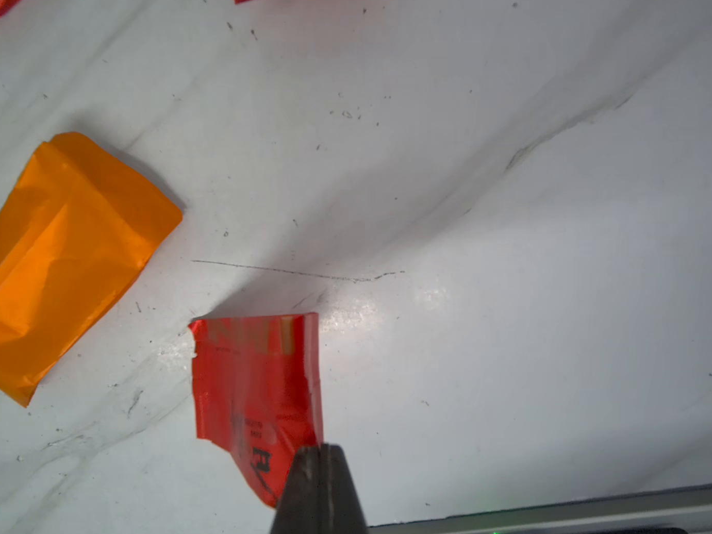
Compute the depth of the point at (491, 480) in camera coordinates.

Roughly 19.7 cm.

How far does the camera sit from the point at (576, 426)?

Roughly 18.9 cm.

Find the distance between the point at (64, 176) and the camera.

Roughly 12.3 cm.

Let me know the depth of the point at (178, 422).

Roughly 17.9 cm.

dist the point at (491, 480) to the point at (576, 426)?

Roughly 5.1 cm.

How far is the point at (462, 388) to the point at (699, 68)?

Roughly 15.3 cm.

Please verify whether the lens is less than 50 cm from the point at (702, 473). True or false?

True.

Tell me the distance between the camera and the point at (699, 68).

Roughly 14.6 cm.

